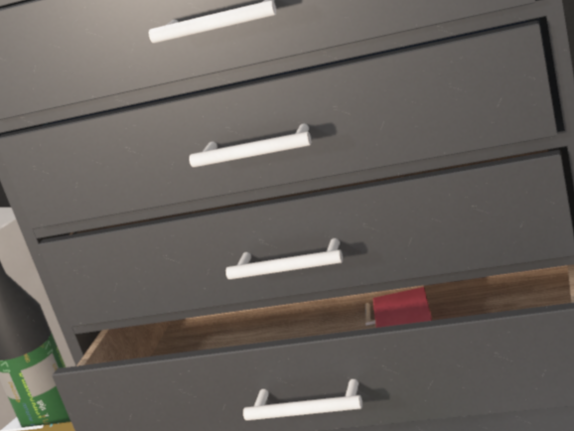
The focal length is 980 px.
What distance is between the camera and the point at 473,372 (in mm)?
817

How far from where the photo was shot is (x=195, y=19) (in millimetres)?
769

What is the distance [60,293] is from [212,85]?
26.5 centimetres

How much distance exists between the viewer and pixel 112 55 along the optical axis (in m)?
0.830

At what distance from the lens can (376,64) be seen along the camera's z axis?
787mm

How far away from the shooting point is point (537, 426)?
897 mm

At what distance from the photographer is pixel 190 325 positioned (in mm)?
1138

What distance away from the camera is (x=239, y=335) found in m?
1.082

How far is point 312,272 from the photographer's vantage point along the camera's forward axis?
87.8 centimetres

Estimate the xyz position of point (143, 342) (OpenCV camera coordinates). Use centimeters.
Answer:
(-15.9, 14.1, 108.2)

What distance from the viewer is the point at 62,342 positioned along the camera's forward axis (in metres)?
2.642

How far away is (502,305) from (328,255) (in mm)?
251

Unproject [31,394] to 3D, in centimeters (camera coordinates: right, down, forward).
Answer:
(-29.9, 21.0, 113.6)

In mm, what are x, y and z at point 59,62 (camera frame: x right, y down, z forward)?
(-195, -132, 842)
